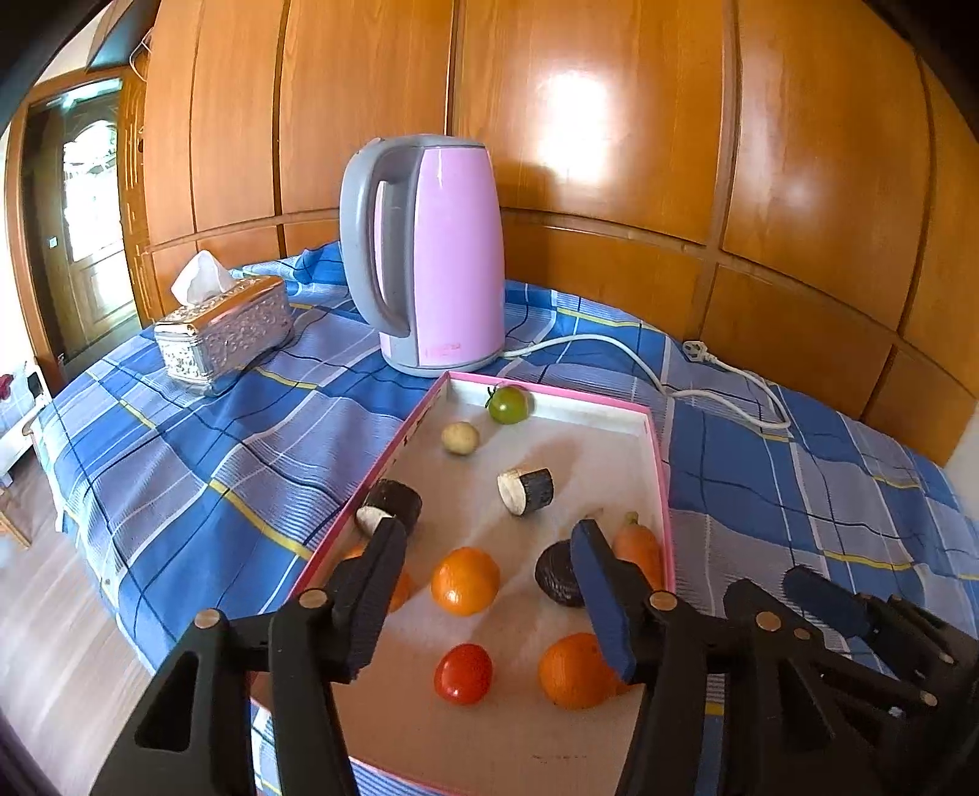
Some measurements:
(1) Along the camera's axes, how far is it from the green tomato at (508, 405) to the carrot at (640, 548) in each of left/right, up/down and forward/back?
Solution: Right: 2.7 in, down: 3.4 in, back: 4.7 in
(2) Given a maximum jaw aperture of 4 in, is the green tomato at (508, 405) too wide to be grasped between the jaws?
Solution: No
